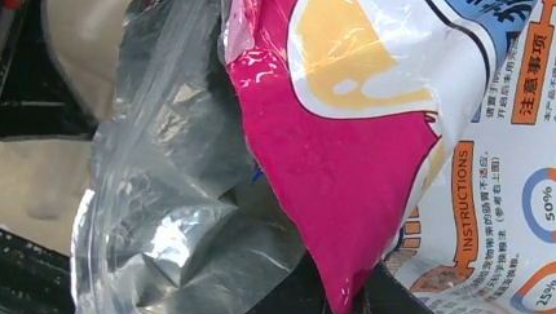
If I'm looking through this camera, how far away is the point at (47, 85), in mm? Somewhere near 351 millimetres.
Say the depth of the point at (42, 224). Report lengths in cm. Somewhere near 46.1 centimetres.
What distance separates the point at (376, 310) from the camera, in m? That's 0.089 metres.
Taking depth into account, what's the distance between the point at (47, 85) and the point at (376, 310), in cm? My estimate is 30.9 centimetres.
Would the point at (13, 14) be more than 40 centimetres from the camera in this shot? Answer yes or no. no
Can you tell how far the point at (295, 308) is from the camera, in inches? It's roughly 3.6 inches from the lens.
